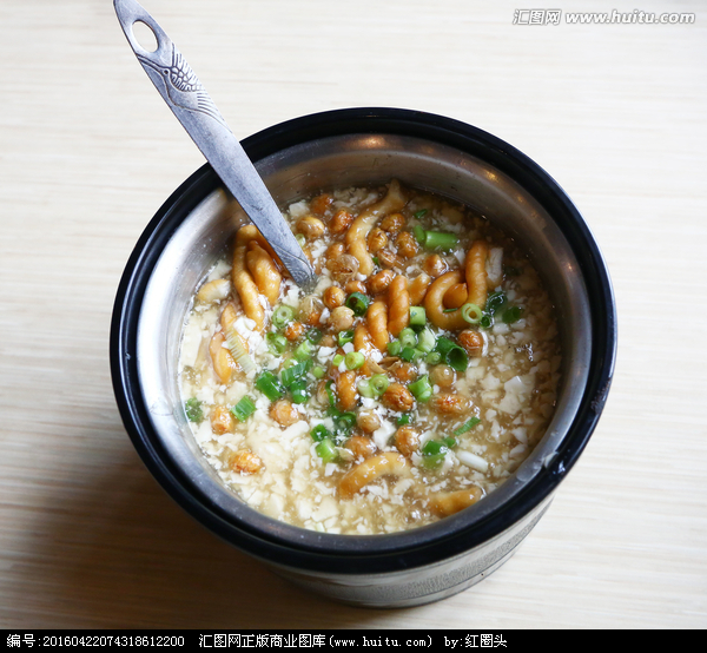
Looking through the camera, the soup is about 32 cm away.
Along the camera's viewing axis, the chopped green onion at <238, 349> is 33 cm out.
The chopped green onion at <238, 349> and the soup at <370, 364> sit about 4 cm from each other.
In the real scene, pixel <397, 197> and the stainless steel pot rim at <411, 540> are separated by 12 cm, point to point.
